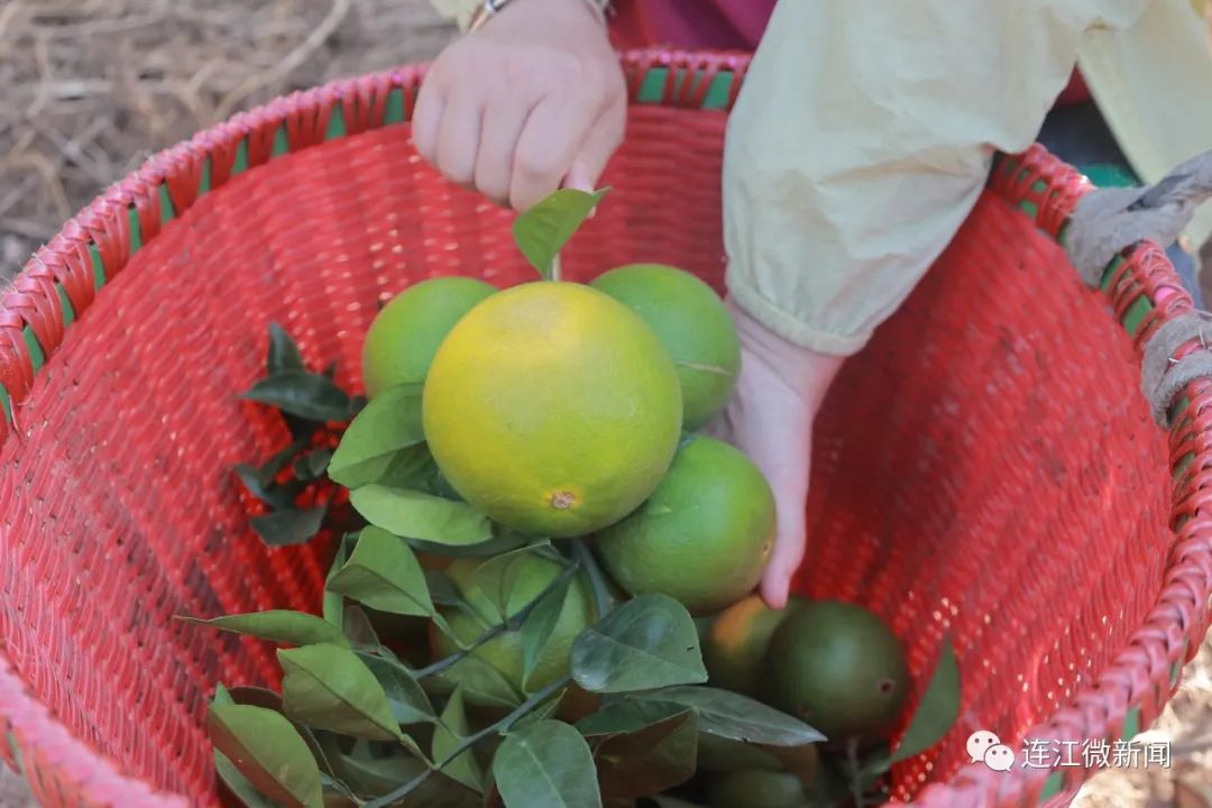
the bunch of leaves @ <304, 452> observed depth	77 centimetres.
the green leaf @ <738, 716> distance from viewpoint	61 centimetres.
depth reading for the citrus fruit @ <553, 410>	59 centimetres.
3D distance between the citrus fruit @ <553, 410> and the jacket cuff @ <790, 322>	19 centimetres.
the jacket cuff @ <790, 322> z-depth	75 centimetres.
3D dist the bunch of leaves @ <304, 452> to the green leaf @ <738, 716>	26 centimetres.
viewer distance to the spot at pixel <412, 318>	70 centimetres.
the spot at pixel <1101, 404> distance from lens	68 centimetres.
